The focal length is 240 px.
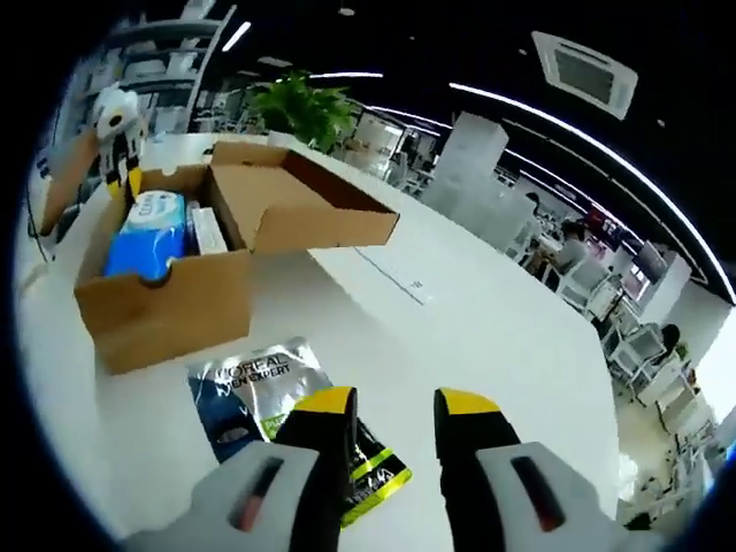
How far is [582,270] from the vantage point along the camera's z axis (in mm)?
1768

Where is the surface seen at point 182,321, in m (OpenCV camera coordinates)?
(-0.159, 0.031, 0.134)

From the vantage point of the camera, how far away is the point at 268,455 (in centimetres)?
5.2

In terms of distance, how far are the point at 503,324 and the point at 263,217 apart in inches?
15.82

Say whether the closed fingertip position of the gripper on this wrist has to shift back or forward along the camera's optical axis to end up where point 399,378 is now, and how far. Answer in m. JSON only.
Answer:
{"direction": "forward", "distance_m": 0.102}

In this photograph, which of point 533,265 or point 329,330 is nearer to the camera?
point 329,330

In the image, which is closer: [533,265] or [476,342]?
[476,342]

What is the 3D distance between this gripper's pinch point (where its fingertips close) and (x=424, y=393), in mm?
114

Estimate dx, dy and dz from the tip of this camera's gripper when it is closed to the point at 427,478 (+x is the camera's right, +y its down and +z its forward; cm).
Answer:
(2.0, 10.3, 1.6)

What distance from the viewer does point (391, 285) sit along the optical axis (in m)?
0.37

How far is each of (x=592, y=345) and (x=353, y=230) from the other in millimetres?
700

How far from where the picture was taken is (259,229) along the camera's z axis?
0.15 m

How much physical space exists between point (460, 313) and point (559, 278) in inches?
86.14

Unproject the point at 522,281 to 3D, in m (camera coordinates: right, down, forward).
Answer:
(0.411, 0.001, 0.664)

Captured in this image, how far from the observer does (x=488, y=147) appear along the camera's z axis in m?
4.54

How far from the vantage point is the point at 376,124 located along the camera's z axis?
4.59 m

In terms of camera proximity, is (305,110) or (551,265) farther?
(551,265)

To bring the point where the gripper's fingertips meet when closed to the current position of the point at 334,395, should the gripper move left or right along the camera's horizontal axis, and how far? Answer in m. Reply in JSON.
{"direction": "left", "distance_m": 0.035}

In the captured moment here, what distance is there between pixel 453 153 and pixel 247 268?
576.7cm

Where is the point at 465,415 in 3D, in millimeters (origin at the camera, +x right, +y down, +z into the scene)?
(29, 50, 77)

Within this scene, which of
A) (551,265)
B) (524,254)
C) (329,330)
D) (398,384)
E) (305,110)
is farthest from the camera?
(524,254)

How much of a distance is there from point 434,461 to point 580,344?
53.7 cm

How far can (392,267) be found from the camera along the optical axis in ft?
1.39

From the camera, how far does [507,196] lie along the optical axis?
34.82 inches

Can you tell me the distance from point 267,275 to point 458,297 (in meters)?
0.31

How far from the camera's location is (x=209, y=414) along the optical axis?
122mm

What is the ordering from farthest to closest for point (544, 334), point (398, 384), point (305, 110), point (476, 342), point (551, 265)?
point (551, 265), point (305, 110), point (544, 334), point (476, 342), point (398, 384)
